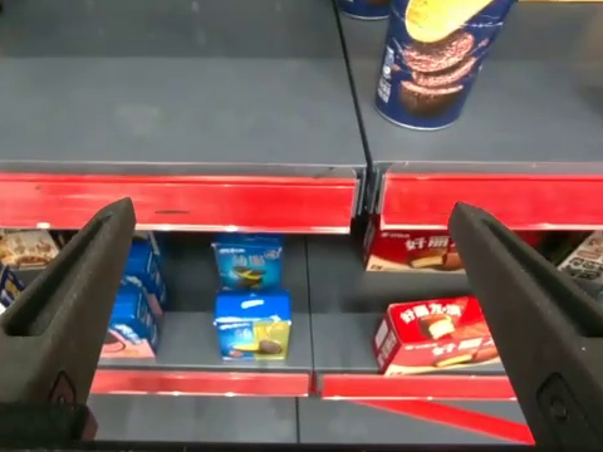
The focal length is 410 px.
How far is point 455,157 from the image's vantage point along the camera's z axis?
0.30m

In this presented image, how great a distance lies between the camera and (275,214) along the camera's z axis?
11.82 inches

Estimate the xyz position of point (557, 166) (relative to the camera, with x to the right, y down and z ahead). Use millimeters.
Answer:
(179, -42, 304)

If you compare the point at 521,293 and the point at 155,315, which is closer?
the point at 521,293

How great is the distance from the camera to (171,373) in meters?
0.62

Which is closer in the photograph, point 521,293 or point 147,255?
point 521,293

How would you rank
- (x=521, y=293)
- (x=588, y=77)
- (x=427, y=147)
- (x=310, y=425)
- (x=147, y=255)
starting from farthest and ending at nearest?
(x=310, y=425) → (x=147, y=255) → (x=588, y=77) → (x=427, y=147) → (x=521, y=293)

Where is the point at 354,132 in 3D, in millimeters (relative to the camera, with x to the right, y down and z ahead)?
(40, -71, 317)

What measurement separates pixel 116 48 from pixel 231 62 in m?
0.12

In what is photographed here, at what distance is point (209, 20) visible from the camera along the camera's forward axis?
423 millimetres

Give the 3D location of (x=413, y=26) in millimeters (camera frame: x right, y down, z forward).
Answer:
(71, -128, 269)

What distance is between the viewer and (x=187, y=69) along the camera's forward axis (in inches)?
14.30

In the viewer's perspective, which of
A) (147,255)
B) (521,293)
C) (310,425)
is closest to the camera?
(521,293)

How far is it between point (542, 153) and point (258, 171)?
0.673ft

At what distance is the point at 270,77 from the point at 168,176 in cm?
13.8

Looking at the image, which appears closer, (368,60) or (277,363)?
(368,60)

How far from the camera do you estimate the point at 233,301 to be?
547mm

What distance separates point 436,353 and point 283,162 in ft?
1.37

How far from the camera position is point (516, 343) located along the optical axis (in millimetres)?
96

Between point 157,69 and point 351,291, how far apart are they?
492 millimetres

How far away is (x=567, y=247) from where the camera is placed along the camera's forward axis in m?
0.70

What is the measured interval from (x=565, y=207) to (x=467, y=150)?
0.270 ft

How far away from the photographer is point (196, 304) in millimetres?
687
